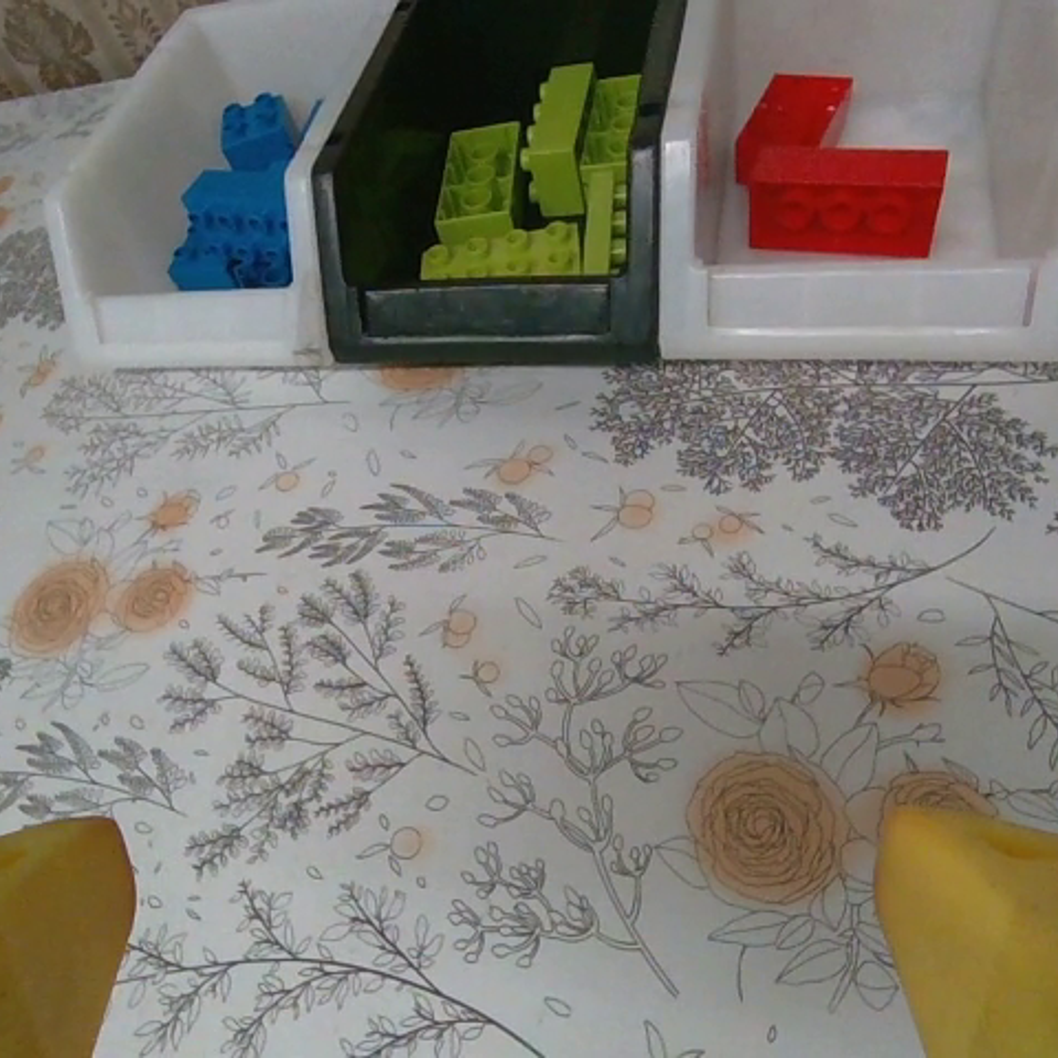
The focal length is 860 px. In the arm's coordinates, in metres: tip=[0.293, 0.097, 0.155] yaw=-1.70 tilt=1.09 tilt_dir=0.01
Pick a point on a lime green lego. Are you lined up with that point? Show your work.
Lime green lego: pixel (558, 120)
Where the gripper would land, going straight down: (652, 1016)
Gap right in the picture ≈ 0.007 m (measured parallel to the ground, though from here the point appears left of the landing spot)
Gap up in the picture ≈ 0.320 m
Picture right, in the arm's axes = (cos(yaw), sin(yaw)) = (cos(-1.70), sin(-1.70)) = (-0.129, -0.992)
Picture up, in the arm's axes = (-sin(yaw), cos(yaw)) = (0.992, -0.129)
Move = gap right × picture right + gap up × picture up = 0.007 × (-0.129, -0.992) + 0.320 × (0.992, -0.129) = (0.317, -0.048) m
Goal = tip + move = (0.293, 0.097) + (0.317, -0.048) = (0.610, 0.049) m
Length of the move = √(0.317² + (-0.048)²) = 0.321 m
Lined up (within 0.02 m)? 0.321 ≥ 0.02, so no
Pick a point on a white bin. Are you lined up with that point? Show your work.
White bin: pixel (1003, 82)
Where the gripper would land, going straight down: (652, 1016)
Gap right in the picture ≈ 0.168 m
Gap up in the picture ≈ 0.285 m
Picture right, in the arm's axes = (cos(yaw), sin(yaw)) = (cos(-1.70), sin(-1.70)) = (-0.129, -0.992)
Picture up, in the arm's axes = (-sin(yaw), cos(yaw)) = (0.992, -0.129)
Move = gap right × picture right + gap up × picture up = 0.168 × (-0.129, -0.992) + 0.285 × (0.992, -0.129) = (0.261, -0.203) m
Goal = tip + move = (0.293, 0.097) + (0.261, -0.203) = (0.554, -0.106) m
Length of the move = √(0.261² + (-0.203)²) = 0.331 m
Lined up (within 0.02 m)? 0.331 ≥ 0.02, so no
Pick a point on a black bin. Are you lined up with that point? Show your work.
Black bin: pixel (459, 65)
Where the gripper would land, going straight down: (652, 1016)
Gap right in the picture ≈ -0.034 m
Gap up in the picture ≈ 0.367 m
Picture right, in the arm's axes = (cos(yaw), sin(yaw)) = (cos(-1.70), sin(-1.70)) = (-0.129, -0.992)
Picture up, in the arm's axes = (-sin(yaw), cos(yaw)) = (0.992, -0.129)
Move = gap right × picture right + gap up × picture up = -0.034 × (-0.129, -0.992) + 0.367 × (0.992, -0.129) = (0.368, -0.014) m
Goal = tip + move = (0.293, 0.097) + (0.368, -0.014) = (0.661, 0.083) m
Length of the move = √(0.368² + (-0.014)²) = 0.368 m
Lined up (within 0.02 m)? 0.368 ≥ 0.02, so no
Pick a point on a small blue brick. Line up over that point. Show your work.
Small blue brick: pixel (258, 133)
Where the gripper would land, going straight down: (652, 1016)
Gap right in the picture ≈ -0.131 m
Gap up in the picture ≈ 0.358 m
Picture right, in the arm's axes = (cos(yaw), sin(yaw)) = (cos(-1.70), sin(-1.70)) = (-0.129, -0.992)
Picture up, in the arm's axes = (-sin(yaw), cos(yaw)) = (0.992, -0.129)
Move = gap right × picture right + gap up × picture up = -0.131 × (-0.129, -0.992) + 0.358 × (0.992, -0.129) = (0.372, 0.084) m
Goal = tip + move = (0.293, 0.097) + (0.372, 0.084) = (0.665, 0.181) m
Length of the move = √(0.372² + 0.084²) = 0.381 m
Lined up already (within 0.02 m)? 0.381 ≥ 0.02, so no
